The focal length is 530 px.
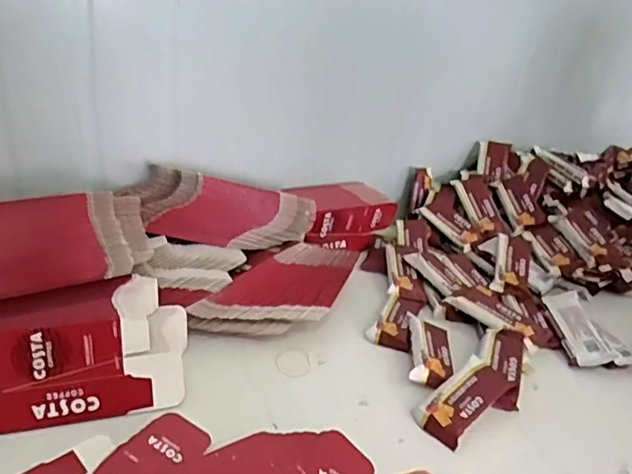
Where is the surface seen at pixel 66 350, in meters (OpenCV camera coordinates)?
(-0.232, 0.106, 0.478)

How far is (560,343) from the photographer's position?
702 mm

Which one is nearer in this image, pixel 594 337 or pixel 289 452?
pixel 289 452

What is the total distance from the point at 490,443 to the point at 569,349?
0.239 metres

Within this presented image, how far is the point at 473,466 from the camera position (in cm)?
49.4

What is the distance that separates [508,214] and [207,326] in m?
0.590

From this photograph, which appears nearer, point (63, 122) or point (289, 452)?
point (289, 452)

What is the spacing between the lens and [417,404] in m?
0.552

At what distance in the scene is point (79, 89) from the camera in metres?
0.630

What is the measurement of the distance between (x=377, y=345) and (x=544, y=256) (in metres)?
0.374

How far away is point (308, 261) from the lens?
0.713 metres

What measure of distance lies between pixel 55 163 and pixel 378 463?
515mm

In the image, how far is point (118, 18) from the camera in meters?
0.623

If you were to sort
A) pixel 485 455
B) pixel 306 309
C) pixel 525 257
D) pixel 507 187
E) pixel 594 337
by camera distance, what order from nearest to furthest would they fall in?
pixel 485 455
pixel 306 309
pixel 594 337
pixel 525 257
pixel 507 187

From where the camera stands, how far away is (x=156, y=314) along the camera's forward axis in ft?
1.819

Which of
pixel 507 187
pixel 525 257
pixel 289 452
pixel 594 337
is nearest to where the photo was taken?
pixel 289 452

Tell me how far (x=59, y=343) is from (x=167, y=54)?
15.62 inches

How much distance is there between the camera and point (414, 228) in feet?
2.956

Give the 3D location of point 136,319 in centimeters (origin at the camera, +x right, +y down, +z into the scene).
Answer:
(-17.3, 7.9, 49.9)

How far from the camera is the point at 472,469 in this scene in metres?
0.491

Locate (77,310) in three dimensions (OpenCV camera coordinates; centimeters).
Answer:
(-22.9, 7.1, 49.6)

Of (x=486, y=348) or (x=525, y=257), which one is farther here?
(x=525, y=257)

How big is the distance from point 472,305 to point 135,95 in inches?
20.39
